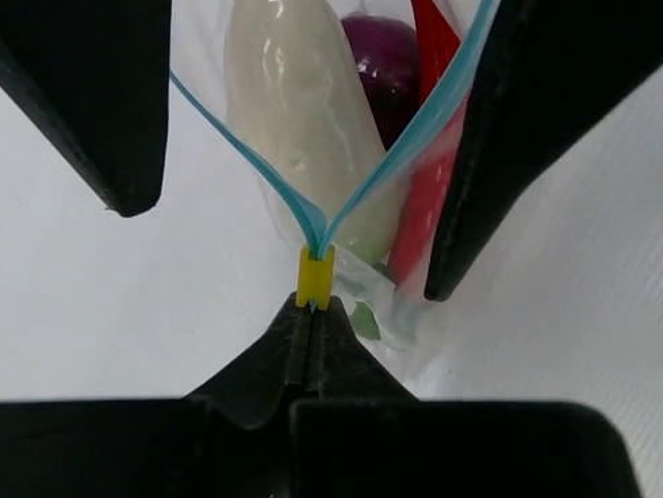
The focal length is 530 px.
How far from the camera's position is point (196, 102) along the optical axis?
349 mm

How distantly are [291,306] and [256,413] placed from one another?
62 millimetres

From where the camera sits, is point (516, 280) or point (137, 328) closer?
point (516, 280)

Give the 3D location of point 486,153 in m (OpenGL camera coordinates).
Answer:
(0.020, 0.012, -0.067)

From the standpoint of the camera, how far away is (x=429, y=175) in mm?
234

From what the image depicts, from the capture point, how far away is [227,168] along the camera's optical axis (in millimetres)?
340

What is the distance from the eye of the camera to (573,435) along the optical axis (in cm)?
3.3

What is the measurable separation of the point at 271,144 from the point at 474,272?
0.14m

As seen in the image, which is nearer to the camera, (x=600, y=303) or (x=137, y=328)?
(x=600, y=303)

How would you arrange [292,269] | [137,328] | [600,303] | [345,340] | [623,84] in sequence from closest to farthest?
[623,84] → [345,340] → [600,303] → [292,269] → [137,328]

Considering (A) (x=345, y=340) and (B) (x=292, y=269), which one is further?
(B) (x=292, y=269)

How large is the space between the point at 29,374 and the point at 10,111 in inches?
7.76

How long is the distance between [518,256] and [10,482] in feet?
0.90

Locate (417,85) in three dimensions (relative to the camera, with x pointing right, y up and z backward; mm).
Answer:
(40, 76, -245)

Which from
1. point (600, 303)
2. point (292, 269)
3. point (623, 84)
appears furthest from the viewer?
point (292, 269)

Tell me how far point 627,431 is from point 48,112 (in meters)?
0.28

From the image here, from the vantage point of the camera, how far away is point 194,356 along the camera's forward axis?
33.0cm

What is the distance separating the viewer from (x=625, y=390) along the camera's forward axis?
25.7 cm

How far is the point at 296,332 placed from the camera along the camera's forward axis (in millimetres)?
112

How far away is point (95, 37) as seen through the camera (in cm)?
9.2

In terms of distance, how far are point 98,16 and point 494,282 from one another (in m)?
0.24

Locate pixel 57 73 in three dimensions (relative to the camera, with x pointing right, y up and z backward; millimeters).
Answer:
(-45, 29, -87)

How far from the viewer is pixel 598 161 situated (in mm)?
273
